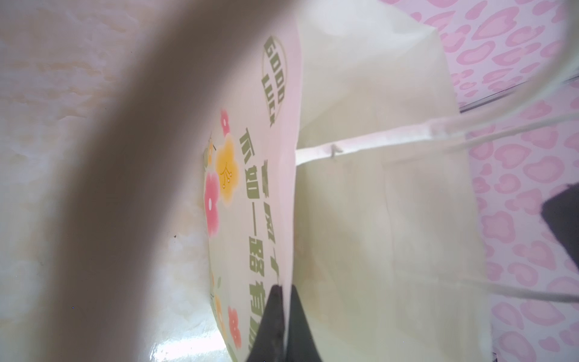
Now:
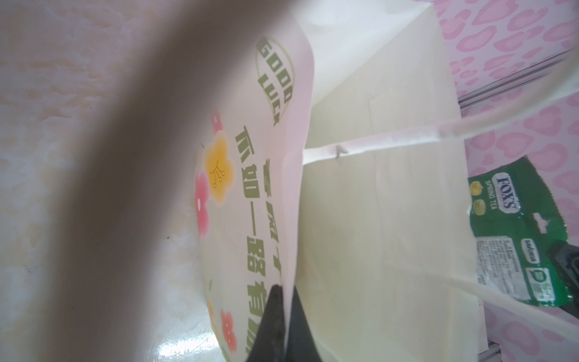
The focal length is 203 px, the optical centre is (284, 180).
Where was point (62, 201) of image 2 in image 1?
[75, 198]
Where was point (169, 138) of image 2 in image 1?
[179, 139]
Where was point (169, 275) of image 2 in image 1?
[174, 273]
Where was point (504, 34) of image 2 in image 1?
[502, 49]
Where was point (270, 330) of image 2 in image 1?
on the gripper
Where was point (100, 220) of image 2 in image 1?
[110, 217]
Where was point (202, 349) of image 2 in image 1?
[204, 347]
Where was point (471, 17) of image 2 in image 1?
[471, 32]
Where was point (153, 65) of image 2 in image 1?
[165, 69]
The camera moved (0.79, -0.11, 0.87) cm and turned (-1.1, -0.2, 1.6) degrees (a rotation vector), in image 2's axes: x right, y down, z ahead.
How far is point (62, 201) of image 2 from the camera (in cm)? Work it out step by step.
Match in image 1: (75, 198)
Lens distortion: small
Without the rotation = (75, 198) rotated by (1.1, 0.2, -1.6) degrees = (77, 200)
Parallax in x = 77 - 62 = 15 px
Pixels from centre = 77 - 284 = -207 px
Depth = (focal length * move right - pixels from centre * move ahead) / parallax = (203 * 0.79 - (-207) * 0.87) / 15 = (160.37 - (-180.09)) / 15 = 340.46 / 15 = 22.7 cm
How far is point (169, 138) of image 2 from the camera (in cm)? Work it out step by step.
Match in image 1: (179, 139)
Lens distortion: small
Without the rotation = (179, 139) rotated by (1.1, 0.2, -1.6) degrees = (178, 138)
Parallax in x = 178 - 169 = 9 px, too small to triangulate
Estimated depth ≈ 27.7 cm
